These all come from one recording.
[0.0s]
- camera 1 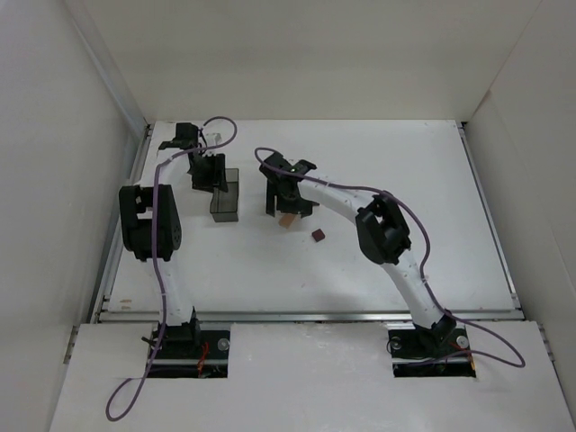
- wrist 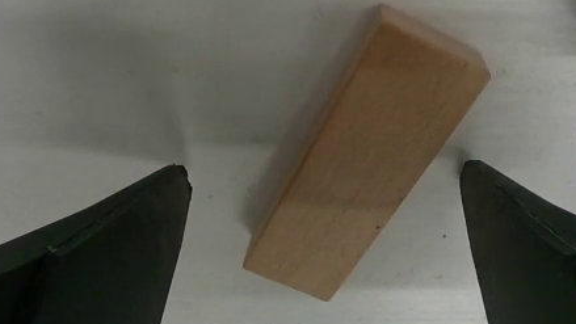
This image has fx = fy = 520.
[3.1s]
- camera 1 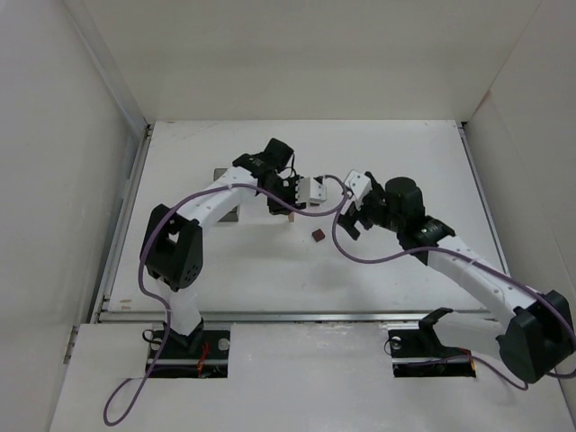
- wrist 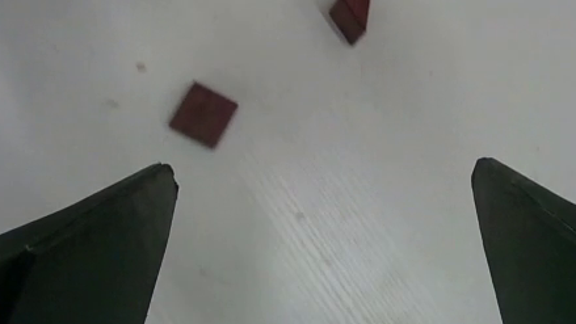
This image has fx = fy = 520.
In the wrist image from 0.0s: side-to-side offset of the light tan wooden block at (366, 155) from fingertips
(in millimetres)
Right: 11 mm
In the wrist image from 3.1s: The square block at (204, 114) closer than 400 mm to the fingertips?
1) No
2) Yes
2) Yes
